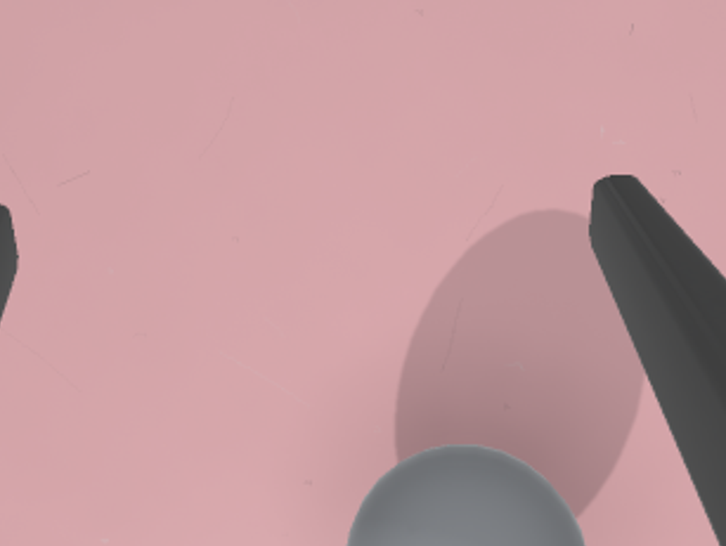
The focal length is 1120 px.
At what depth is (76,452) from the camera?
0.37 metres

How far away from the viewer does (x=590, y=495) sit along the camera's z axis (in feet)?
1.14

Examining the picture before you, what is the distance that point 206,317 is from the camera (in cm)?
35.6

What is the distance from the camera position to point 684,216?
328 mm

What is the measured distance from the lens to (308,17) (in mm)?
333
